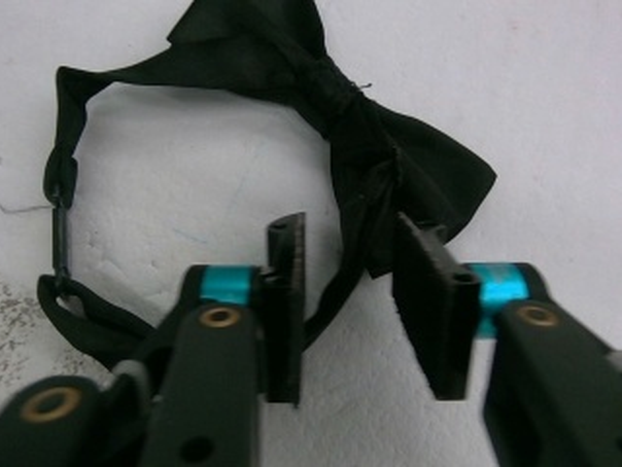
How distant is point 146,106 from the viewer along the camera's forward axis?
0.130 metres

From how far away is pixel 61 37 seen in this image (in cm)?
13.2

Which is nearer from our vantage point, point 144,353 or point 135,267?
point 144,353

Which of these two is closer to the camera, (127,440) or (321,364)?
(127,440)

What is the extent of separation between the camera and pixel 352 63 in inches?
5.59

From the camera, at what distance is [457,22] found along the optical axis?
15.1 centimetres

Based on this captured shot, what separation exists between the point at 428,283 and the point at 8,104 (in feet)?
0.430

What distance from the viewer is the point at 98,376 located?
0.103 meters

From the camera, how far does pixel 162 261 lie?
0.388ft

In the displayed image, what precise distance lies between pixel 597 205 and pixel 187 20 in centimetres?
14.1

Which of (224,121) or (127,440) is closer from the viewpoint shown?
(127,440)

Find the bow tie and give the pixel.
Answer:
(401, 154)

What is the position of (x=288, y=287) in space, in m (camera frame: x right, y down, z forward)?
(-0.004, 0.009, 0.074)

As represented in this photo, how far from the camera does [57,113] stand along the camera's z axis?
0.122 metres

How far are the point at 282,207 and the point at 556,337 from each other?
0.265 ft

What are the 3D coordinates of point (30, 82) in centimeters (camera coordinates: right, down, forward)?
(-8.6, -4.6, 12.7)

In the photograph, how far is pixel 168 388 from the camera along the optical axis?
5.4 cm

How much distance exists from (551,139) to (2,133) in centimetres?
17.4
